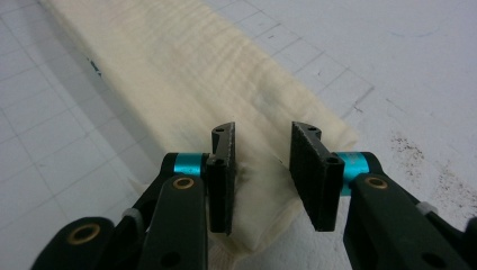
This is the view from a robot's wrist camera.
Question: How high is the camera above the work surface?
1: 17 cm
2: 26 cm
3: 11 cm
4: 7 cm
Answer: 3

